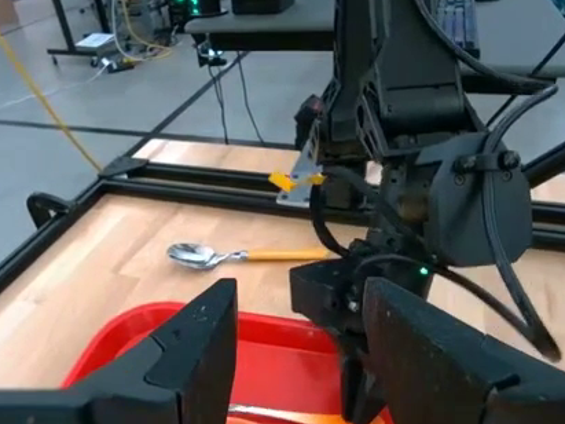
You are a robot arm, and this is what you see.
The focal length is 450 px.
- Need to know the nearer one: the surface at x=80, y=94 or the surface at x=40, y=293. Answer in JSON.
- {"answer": "surface at x=40, y=293"}
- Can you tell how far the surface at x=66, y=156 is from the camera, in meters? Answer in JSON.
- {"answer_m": 2.75}
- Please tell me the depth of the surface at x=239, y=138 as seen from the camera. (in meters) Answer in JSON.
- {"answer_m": 2.76}
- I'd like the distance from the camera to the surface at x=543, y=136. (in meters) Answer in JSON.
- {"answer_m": 2.46}
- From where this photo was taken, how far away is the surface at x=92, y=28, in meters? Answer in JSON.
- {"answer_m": 4.64}
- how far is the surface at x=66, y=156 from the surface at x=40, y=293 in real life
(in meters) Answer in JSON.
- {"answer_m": 2.52}
